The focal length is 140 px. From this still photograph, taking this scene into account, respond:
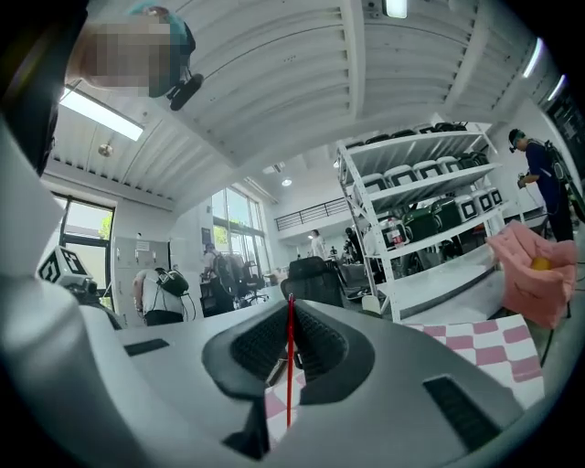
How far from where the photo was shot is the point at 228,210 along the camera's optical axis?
5.181 m

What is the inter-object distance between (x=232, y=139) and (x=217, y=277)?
2.926 m

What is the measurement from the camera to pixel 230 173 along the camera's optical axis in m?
2.091

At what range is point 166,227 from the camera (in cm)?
241.9

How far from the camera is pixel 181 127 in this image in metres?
1.109

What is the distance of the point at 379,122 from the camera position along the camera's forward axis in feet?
4.777

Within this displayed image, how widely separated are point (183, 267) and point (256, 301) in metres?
2.215

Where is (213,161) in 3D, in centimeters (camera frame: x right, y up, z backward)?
(-129.2, 118.8, -198.1)

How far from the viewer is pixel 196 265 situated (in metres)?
2.794

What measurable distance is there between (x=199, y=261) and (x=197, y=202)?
1.409 m

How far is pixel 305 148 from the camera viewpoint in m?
1.879

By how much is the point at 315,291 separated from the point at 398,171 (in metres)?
1.291

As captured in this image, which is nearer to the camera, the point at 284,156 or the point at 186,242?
the point at 284,156

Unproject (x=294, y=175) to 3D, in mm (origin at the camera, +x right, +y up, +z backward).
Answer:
(192, 2818, -6585)

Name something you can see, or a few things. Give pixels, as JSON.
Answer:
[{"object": "desk", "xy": [494, 344]}, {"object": "stick", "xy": [290, 366]}]

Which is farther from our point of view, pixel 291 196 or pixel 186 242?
pixel 291 196

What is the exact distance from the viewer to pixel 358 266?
10.643 feet

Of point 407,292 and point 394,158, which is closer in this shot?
point 407,292
